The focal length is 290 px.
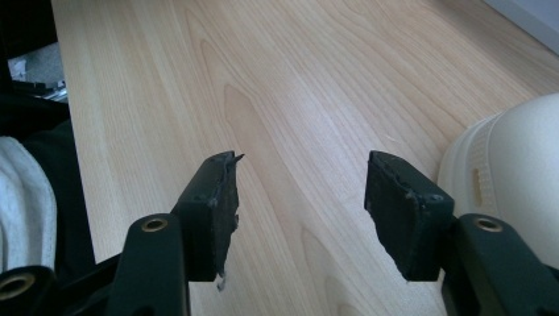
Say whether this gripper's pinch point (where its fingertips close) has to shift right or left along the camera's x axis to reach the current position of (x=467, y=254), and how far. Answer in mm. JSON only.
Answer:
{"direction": "right", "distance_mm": 31}

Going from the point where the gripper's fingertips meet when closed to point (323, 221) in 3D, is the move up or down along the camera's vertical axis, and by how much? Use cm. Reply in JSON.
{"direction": "down", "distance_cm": 3.3}

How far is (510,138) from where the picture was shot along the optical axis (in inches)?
4.91

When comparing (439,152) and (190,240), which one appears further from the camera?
(439,152)

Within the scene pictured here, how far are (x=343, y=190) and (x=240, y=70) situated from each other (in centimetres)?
12.9

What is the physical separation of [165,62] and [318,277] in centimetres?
21.3

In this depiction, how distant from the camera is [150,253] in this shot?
60 millimetres

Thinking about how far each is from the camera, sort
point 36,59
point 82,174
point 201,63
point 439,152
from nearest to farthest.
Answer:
point 439,152
point 82,174
point 201,63
point 36,59

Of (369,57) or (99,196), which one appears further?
(369,57)

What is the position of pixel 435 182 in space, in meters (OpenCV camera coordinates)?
(0.098, 0.015, 0.178)

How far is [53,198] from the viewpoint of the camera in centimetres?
20.0

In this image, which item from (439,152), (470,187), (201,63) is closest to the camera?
(470,187)

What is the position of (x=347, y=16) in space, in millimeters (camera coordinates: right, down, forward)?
(59, -122, 246)

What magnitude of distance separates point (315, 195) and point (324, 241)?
2.9 cm

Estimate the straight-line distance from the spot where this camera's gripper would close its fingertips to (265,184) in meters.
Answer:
0.08

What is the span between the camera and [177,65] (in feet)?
0.81

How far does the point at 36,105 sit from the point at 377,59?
0.32m

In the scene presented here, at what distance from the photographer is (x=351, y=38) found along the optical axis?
0.23 meters

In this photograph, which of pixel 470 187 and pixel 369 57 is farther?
pixel 369 57

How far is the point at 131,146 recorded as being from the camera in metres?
0.22

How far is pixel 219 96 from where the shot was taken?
0.743 feet

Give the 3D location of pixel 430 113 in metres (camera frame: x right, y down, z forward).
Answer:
(0.105, -0.030, 0.198)

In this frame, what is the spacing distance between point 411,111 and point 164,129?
7.20 inches

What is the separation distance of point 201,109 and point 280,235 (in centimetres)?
11.5

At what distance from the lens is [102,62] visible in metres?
0.26

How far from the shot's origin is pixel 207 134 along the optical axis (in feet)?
0.70

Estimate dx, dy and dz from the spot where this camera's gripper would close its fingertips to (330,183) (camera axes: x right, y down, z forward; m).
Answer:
(0.024, 0.010, 0.074)
